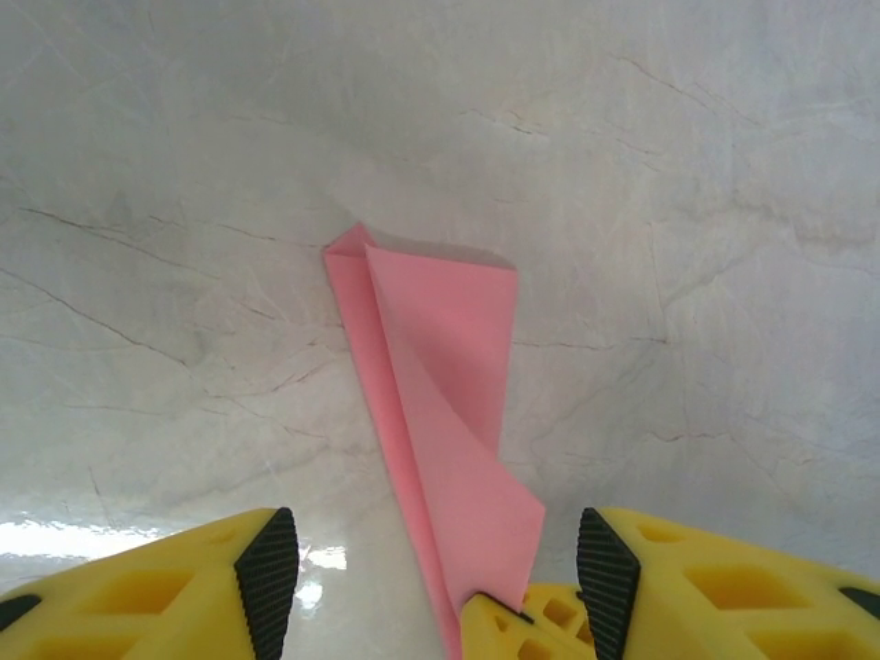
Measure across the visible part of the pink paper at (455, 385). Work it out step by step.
Real span: about 12.7 cm
Opposite edges: (416, 256), (521, 603)
Span in pixels = sqrt((521 - 416)^2 + (603 - 256)^2) = 363 px
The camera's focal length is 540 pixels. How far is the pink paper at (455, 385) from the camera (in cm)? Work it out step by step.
Distance = focal length * real span / span in pixels = 540 * 12.7 / 363 = 18.9 cm
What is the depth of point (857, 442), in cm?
37.7
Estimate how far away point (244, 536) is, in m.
0.078
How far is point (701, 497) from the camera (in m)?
0.296
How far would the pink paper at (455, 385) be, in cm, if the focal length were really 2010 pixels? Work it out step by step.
Distance = focal length * real span / span in pixels = 2010 * 12.7 / 363 = 70.3 cm
